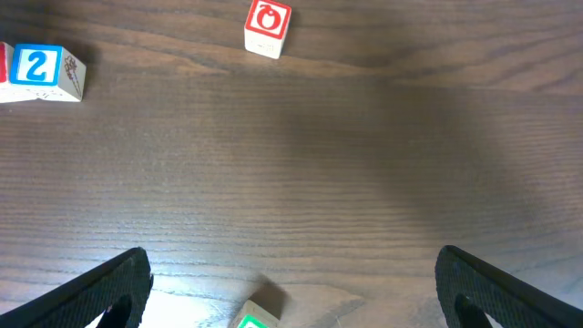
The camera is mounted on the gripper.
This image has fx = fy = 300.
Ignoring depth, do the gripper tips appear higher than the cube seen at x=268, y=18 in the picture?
No.
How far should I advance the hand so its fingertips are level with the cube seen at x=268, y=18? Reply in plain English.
The remaining forward travel before the fingers are even with the cube seen at x=268, y=18 is 0.174 metres.
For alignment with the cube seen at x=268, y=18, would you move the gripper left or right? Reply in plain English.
With respect to the fingers, the cube seen at x=268, y=18 is located on the left.
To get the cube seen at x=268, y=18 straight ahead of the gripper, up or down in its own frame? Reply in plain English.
For pointing at the cube seen at x=268, y=18, the required vertical shift in the gripper's own frame is up.
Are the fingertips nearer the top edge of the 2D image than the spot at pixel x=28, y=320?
Yes.
